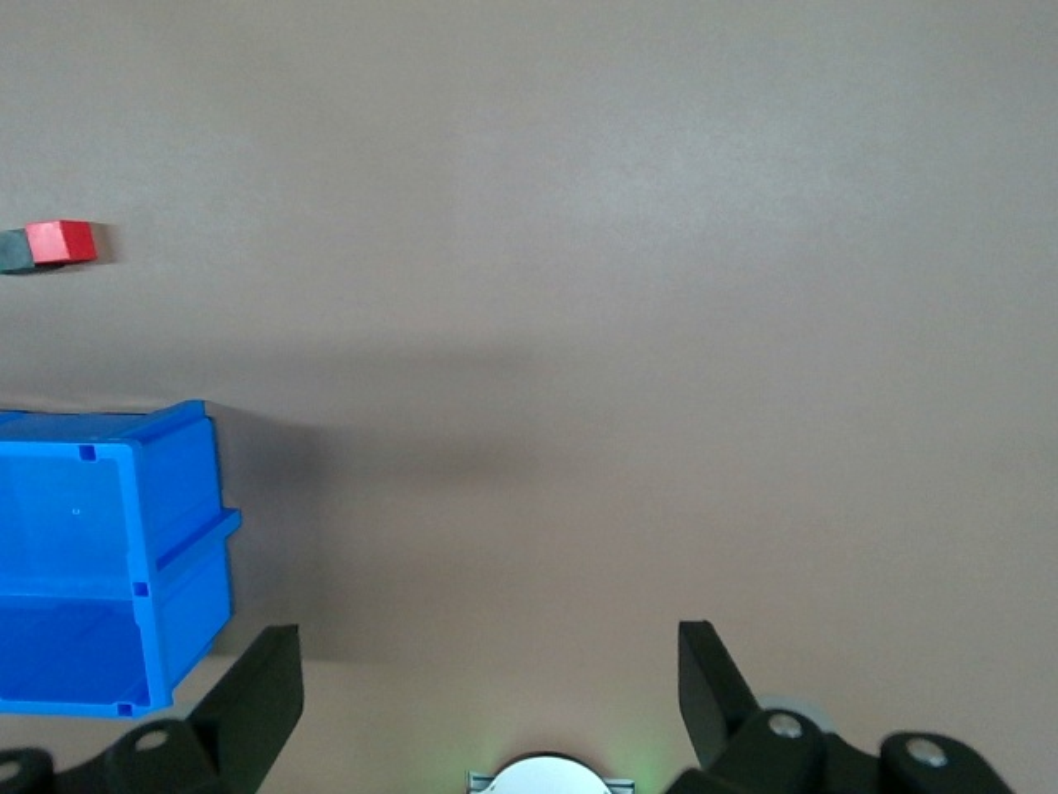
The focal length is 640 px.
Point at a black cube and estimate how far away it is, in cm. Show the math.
Location: (14, 248)
Opposite edges: (18, 229), (18, 273)
Size in the image = 273 − 229 = 44 px
True size ≈ 4.1 cm
Distance from the camera = focal length × true size / size in the image = 640 × 4.1 / 44 = 59.6 cm
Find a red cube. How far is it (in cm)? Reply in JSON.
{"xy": [61, 243], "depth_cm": 57.8}
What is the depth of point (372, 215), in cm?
58.8
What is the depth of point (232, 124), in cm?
57.6
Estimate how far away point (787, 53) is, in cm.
53.3
